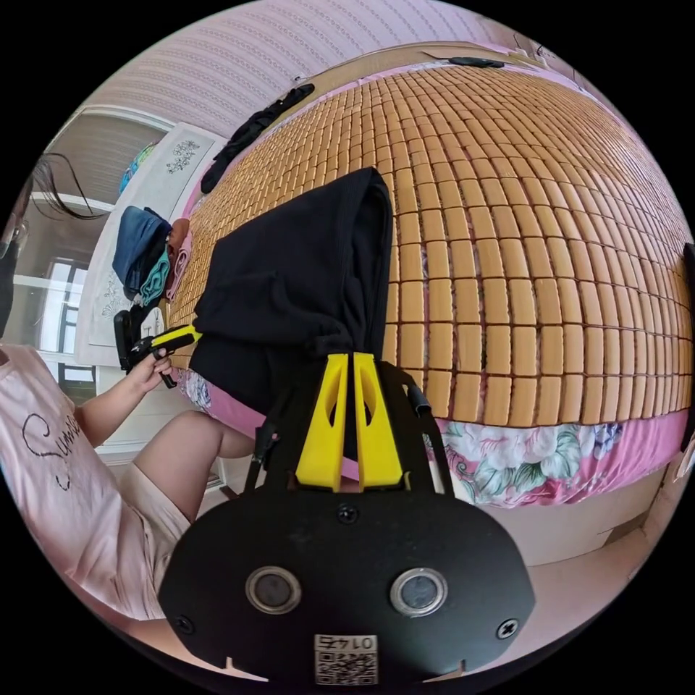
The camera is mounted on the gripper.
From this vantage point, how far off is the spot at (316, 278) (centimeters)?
about 17 cm
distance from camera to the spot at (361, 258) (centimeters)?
about 16 cm
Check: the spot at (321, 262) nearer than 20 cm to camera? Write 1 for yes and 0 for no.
1
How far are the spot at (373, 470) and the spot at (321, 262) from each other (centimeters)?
about 17 cm
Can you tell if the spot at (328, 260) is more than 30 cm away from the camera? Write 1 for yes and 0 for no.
0
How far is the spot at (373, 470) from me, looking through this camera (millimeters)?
about 59 mm
